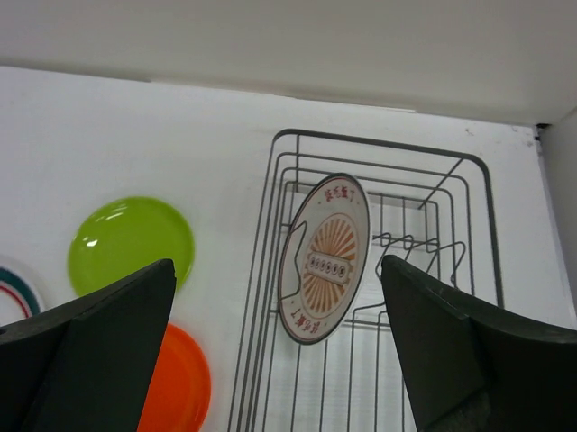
Question: Is the lime plate near (131, 242) at less than 0.25 m from the camera? (yes/no)
Answer: No.

Question: Say the depth of the small orange-patterned plate near (325, 256).
Answer: 0.371 m.

Question: At what distance from the camera does the spot at (416, 241) appear?
Answer: 0.473 m.

Question: How far do you reckon the spot at (465, 185) is from the small orange-patterned plate near (325, 256)?
Answer: 0.279 m.

Question: Work out how far the spot at (454, 332) is from the camera's viewpoint.
Answer: 0.082 m.

Question: From this vantage point, how far off is the spot at (146, 90)?
Answer: 0.539 m.

Question: How much distance separates the camera from the spot at (367, 191)?
Answer: 0.501 m.

Question: depth from camera for the spot at (353, 51)
Answer: 0.473 m.

